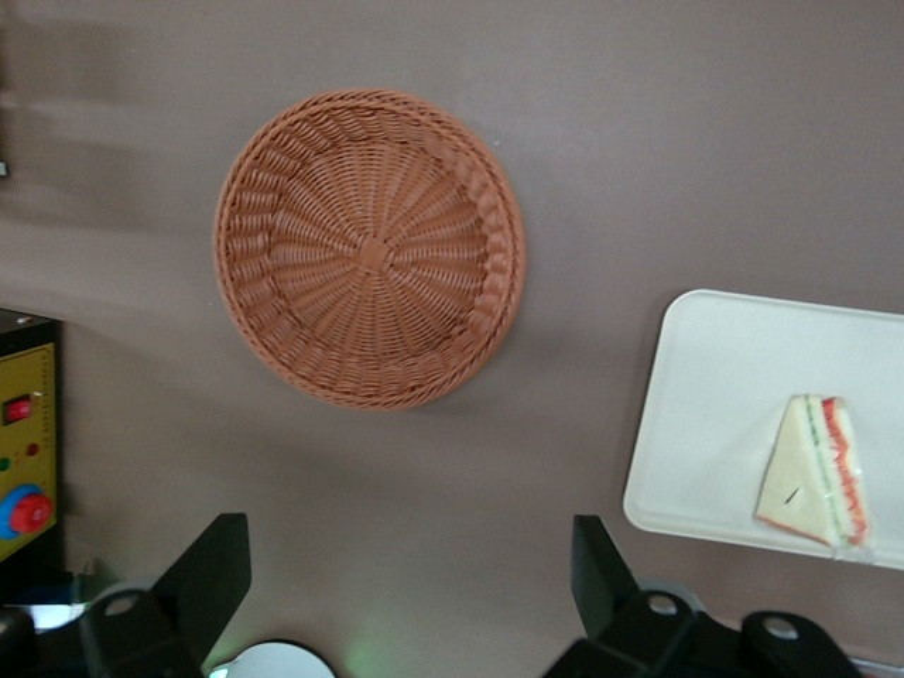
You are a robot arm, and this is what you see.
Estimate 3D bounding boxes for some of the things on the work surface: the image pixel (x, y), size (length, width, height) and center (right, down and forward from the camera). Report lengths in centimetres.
- brown wicker basket: [369, 247], [27.9, 27.7, 5.9], [-7.6, -7.9, 52.8] cm

